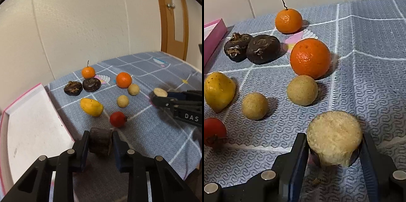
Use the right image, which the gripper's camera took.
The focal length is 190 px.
How wide must the gripper open to fit around the pale-fleshed cut chunk at (334, 137) in centimetres? Tell me briefly. Answer: 3.3 centimeters
closest to cam between the yellow mango at (218, 91) and the pale-fleshed cut chunk at (334, 137)? Tell me briefly. Answer: the pale-fleshed cut chunk
Let me know the depth of the small red fruit at (212, 132). Answer in centimetres. Tell me briefly. Answer: Looks like 13.1 centimeters.
